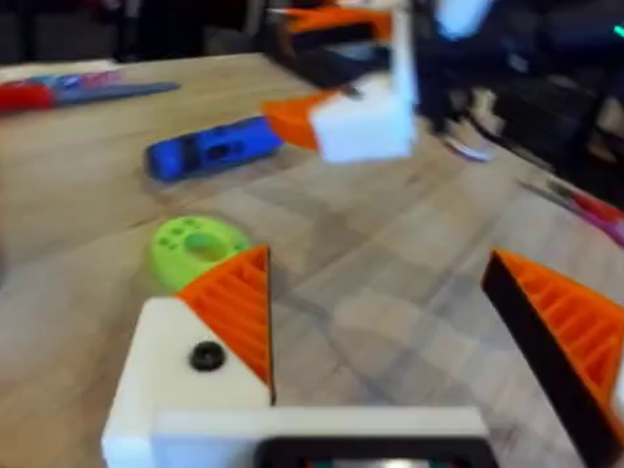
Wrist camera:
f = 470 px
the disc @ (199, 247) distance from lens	41 cm
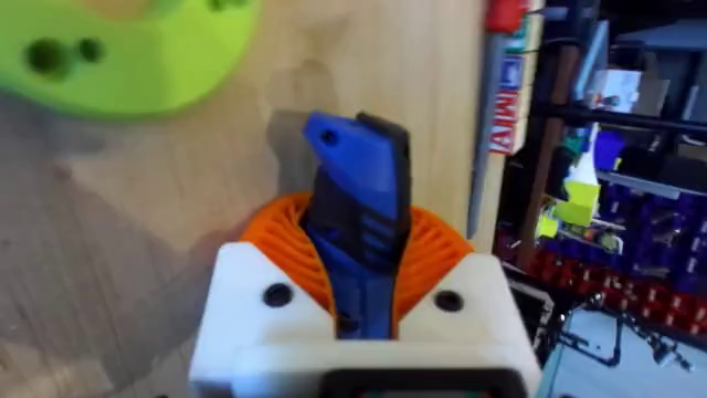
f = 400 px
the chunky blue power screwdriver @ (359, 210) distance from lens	17 cm
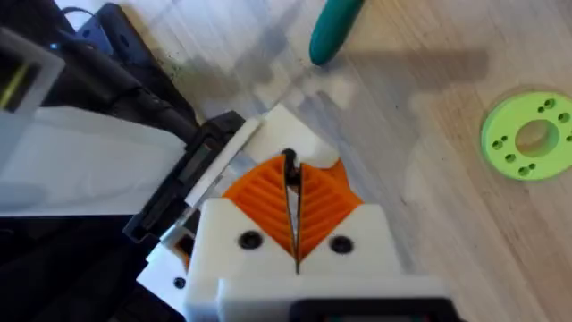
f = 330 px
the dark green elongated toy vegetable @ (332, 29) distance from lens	32 cm
